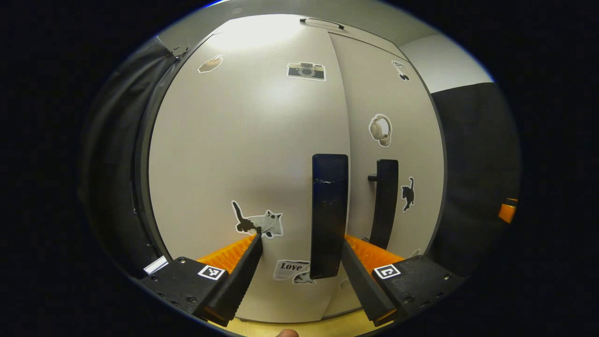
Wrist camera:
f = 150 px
Along the camera's viewing axis, pixel column 215, row 232 is 5.7 in out.
The depth of pixel column 379, row 264 is 2.8 in.
By my estimate, pixel column 197, row 246 is 5.5 in from the camera.
